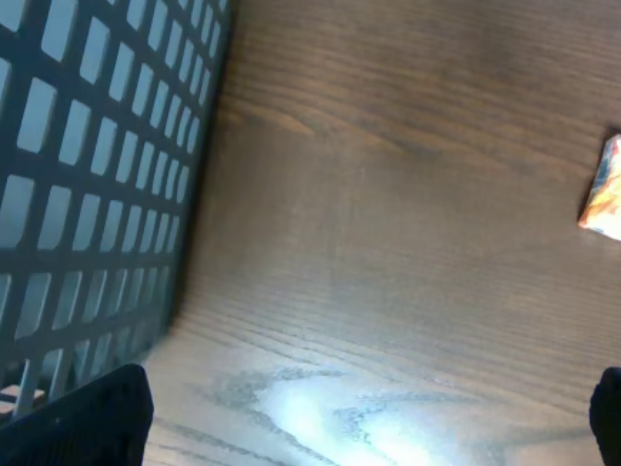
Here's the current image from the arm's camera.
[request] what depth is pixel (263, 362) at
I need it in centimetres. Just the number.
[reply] 37.9
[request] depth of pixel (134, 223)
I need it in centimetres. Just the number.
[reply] 27.6
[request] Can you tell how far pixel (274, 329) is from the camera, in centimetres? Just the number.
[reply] 37.9
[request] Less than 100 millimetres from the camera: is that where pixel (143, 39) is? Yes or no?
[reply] No
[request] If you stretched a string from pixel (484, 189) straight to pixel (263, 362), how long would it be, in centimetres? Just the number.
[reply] 22.5
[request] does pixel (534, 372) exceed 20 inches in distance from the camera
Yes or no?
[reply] No
